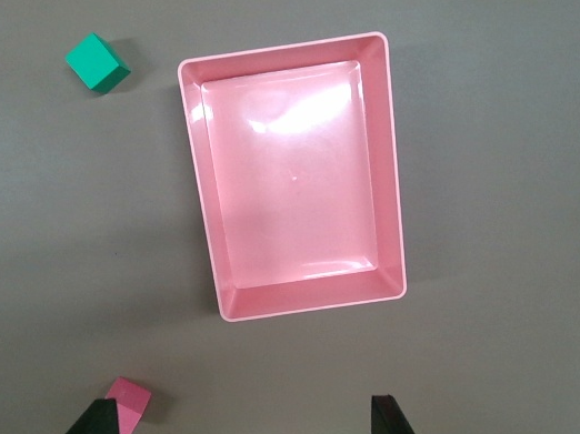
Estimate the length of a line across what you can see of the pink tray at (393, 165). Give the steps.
Real size ≈ 32.6 cm
Edges: (280, 47), (318, 309)
Size in pixels = sqrt((318 - 280)^2 + (309 - 47)^2) = 265 px
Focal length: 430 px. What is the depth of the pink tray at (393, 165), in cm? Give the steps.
Distance from the camera = focal length * real size / size in pixels = 430 * 32.6 / 265 = 52.9 cm
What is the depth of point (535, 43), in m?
0.574
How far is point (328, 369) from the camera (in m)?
0.683
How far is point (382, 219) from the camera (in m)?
0.590
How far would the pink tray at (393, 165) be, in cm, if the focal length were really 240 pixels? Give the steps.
Distance from the camera = focal length * real size / size in pixels = 240 * 32.6 / 265 = 29.5 cm
